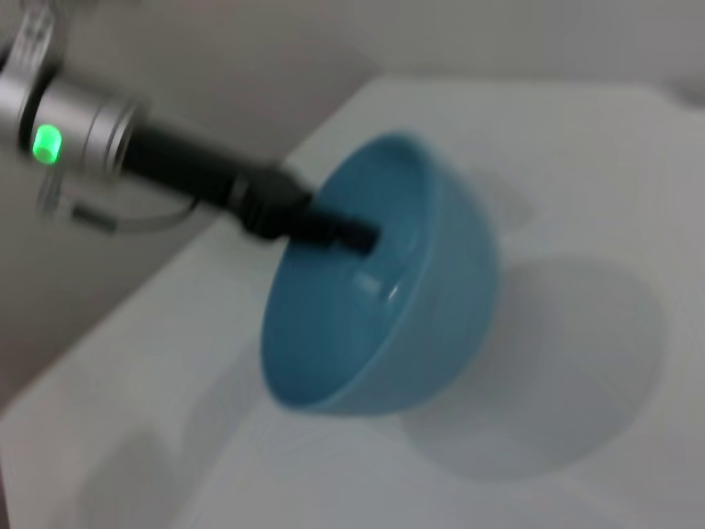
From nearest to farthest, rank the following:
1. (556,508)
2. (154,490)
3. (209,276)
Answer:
(556,508)
(154,490)
(209,276)

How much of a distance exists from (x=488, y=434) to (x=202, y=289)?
1.206 feet

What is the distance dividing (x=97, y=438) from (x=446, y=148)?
15.14 inches

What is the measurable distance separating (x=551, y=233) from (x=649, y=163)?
78 millimetres

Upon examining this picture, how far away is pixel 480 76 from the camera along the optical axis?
2.158ft

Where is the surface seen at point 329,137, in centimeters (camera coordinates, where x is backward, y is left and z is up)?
(-74.4, 3.4, 14.4)

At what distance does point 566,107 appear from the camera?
0.542 meters

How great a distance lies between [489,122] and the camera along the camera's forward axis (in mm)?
590

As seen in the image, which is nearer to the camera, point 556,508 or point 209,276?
point 556,508

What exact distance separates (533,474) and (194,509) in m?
0.223

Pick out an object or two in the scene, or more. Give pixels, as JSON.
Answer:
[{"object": "blue bowl", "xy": [386, 299]}]

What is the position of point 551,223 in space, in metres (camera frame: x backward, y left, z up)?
(-0.452, -0.129, 0.029)

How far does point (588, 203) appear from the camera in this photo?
44.8cm

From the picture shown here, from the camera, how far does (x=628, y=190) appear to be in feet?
1.434

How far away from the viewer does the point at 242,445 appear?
1.479 ft

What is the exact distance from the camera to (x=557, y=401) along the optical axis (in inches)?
13.79

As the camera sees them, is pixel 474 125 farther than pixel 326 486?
Yes

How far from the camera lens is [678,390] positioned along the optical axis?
32.1 centimetres
